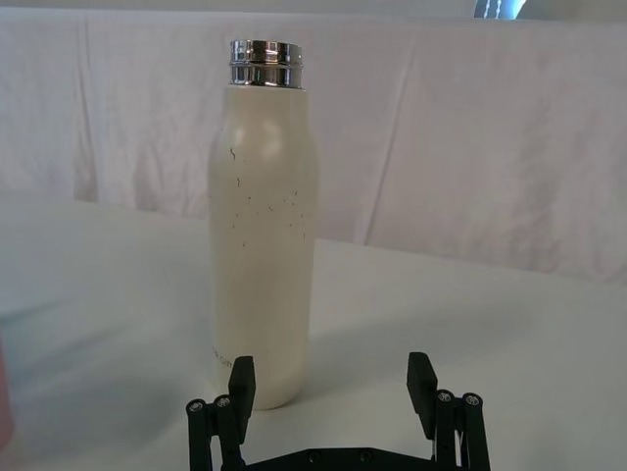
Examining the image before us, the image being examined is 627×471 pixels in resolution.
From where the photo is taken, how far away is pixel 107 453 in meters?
0.223

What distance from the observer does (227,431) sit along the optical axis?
14.3 cm

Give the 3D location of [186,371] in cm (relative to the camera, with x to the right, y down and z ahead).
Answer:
(-9.9, 9.8, 29.2)

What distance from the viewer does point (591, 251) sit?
21.32 inches

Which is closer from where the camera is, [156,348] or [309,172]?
[309,172]

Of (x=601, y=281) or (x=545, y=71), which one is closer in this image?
(x=545, y=71)

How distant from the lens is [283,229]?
0.711ft

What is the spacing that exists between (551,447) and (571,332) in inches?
6.80

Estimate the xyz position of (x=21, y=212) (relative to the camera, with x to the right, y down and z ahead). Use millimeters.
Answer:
(-468, -46, 604)

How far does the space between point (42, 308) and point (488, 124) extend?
22.09 inches

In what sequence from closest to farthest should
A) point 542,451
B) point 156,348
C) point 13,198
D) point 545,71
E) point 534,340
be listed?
point 542,451
point 156,348
point 534,340
point 545,71
point 13,198

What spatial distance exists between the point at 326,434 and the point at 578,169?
1.605 feet

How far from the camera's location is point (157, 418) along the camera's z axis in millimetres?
249

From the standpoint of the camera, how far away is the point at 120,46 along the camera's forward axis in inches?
24.62

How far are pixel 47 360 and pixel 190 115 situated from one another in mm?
452

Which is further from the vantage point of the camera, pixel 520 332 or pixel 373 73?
pixel 373 73

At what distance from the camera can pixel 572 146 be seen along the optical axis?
0.507 meters

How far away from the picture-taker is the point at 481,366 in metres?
0.320

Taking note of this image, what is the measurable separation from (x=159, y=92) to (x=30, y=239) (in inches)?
11.76

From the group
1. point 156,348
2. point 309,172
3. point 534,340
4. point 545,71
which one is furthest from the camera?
point 545,71

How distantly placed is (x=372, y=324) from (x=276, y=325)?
0.521 feet

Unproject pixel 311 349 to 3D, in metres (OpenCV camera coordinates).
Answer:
(-0.005, 0.092, 0.328)

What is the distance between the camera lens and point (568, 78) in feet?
1.587
